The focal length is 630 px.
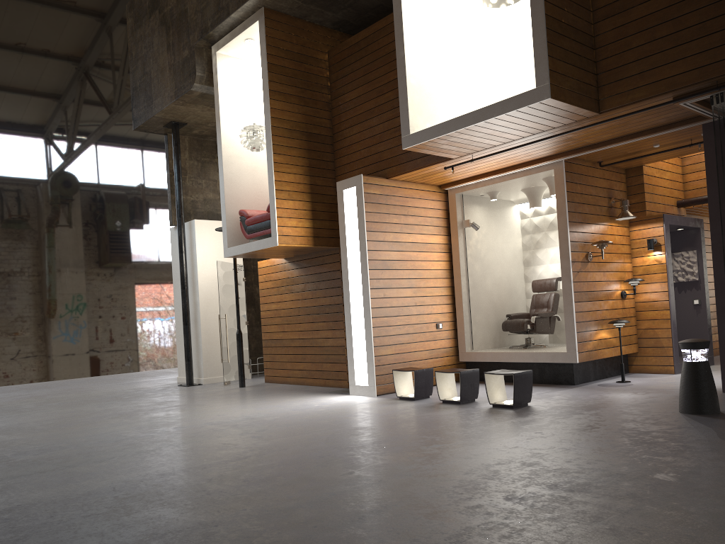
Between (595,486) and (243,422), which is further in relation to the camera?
(243,422)

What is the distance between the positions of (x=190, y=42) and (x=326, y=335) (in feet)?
17.6

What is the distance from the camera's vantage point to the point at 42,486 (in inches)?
184

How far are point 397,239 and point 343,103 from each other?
2387 millimetres

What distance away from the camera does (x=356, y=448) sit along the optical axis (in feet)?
17.4

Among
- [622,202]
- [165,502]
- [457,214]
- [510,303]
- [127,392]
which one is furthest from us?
[127,392]

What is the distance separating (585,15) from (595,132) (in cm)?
132

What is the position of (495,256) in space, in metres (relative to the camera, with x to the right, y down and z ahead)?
(2.17, -0.76, 10.27)

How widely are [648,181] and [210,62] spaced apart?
23.7ft

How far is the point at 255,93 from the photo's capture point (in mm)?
10761

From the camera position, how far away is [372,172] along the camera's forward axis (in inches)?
365

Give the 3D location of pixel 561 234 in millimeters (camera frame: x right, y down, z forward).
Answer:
(2653, -912, 8346)

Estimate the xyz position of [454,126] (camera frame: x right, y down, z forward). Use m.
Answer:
(1.01, -1.93, 6.84)

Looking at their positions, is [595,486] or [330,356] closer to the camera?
[595,486]

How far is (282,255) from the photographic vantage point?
34.5 ft

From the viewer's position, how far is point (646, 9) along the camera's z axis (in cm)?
616

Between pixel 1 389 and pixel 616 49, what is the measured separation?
14050 mm

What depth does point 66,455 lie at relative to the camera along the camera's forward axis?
5827mm

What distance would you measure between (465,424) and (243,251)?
5.15 m

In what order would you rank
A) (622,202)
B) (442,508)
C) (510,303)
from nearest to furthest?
1. (442,508)
2. (622,202)
3. (510,303)

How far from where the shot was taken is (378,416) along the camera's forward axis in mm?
6894

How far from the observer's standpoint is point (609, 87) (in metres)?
6.47

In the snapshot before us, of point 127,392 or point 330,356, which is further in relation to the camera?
point 127,392
